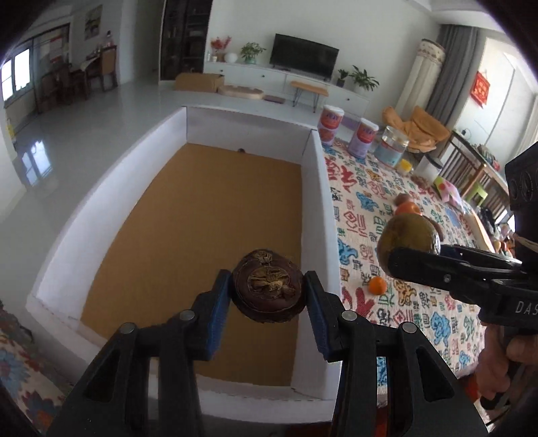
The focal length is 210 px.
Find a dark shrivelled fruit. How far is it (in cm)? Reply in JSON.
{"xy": [268, 282], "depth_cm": 10.1}
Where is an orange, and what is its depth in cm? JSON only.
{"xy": [410, 207], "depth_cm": 38.2}
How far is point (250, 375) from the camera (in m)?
0.190
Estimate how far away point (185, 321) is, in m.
0.070
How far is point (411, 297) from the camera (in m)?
0.293
